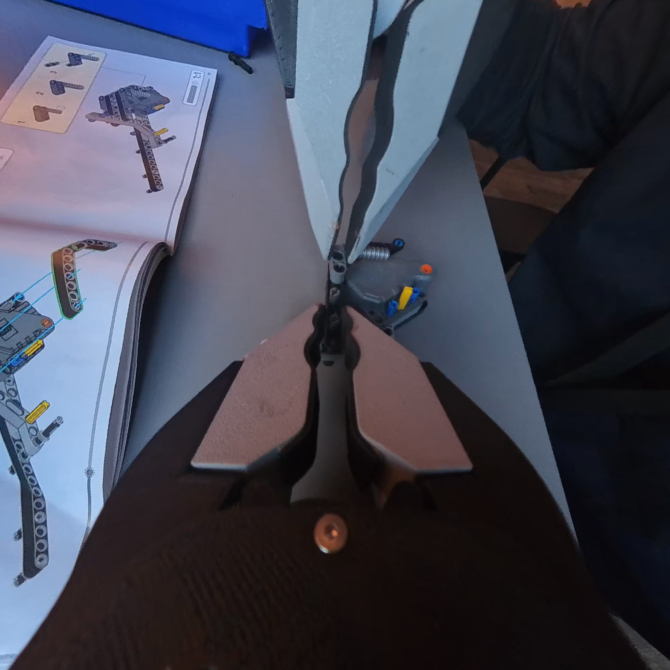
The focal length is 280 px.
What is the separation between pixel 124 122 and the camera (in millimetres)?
207

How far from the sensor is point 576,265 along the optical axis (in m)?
0.236

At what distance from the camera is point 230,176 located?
21.0 centimetres

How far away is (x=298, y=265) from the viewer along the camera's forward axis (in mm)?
192

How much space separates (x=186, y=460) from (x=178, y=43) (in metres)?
0.368

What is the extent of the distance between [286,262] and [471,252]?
5.94 inches

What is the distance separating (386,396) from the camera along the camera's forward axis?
0.271 feet

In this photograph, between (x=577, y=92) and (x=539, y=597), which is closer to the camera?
(x=539, y=597)

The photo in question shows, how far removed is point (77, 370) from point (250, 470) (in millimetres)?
110

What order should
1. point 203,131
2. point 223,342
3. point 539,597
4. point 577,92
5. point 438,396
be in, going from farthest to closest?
point 577,92, point 203,131, point 223,342, point 438,396, point 539,597

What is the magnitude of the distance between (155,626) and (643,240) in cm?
30.2

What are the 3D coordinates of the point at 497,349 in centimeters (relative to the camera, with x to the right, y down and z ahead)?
(11.4, 1.0, 20.0)

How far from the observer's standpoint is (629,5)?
222 millimetres

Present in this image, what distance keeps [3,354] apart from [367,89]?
1.170 ft

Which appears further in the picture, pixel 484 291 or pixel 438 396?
pixel 484 291

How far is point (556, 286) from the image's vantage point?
0.827 ft

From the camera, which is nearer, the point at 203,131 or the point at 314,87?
the point at 314,87

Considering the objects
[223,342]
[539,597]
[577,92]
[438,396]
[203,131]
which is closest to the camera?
[539,597]

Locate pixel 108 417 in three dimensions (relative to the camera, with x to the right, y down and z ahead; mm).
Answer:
(-96, 35, 120)

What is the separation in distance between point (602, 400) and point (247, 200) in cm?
28.5

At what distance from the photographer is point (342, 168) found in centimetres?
11.7

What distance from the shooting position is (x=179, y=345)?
156 mm

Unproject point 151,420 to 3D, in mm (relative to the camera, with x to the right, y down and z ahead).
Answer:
(-90, 42, 139)
